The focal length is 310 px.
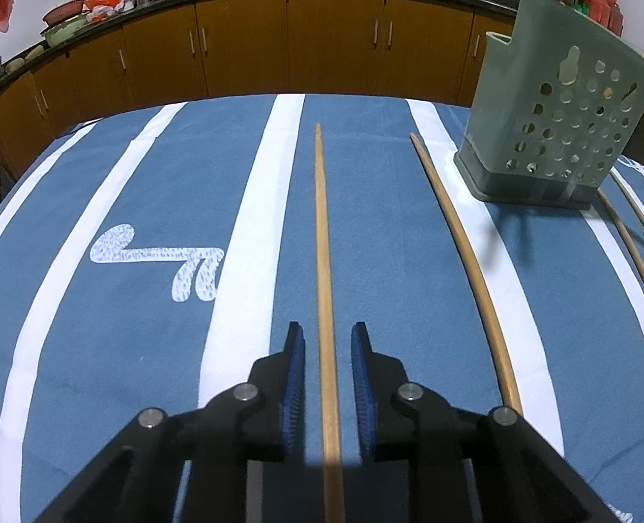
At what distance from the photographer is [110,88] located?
43.98 inches

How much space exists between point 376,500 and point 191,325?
0.358ft

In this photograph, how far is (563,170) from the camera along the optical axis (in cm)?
16.8

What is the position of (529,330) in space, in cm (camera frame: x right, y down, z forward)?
(10.5, 3.6, 13.1)

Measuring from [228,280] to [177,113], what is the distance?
231 mm

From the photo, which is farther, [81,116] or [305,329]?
[81,116]

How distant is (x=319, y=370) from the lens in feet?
0.40

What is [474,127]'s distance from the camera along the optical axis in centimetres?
18.6

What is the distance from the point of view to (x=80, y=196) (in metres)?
0.20

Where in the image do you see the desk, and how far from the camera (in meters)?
[124, 333], 0.129 meters

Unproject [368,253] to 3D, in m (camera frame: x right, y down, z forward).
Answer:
(0.024, -0.004, 0.162)

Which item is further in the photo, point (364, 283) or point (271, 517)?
point (364, 283)

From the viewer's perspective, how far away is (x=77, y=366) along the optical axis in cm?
11.5

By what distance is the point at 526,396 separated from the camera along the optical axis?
0.361ft

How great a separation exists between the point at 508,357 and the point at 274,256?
0.13 m

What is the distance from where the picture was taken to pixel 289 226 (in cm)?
17.4

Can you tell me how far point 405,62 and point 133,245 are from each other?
133.4 cm

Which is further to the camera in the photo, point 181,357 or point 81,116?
point 81,116
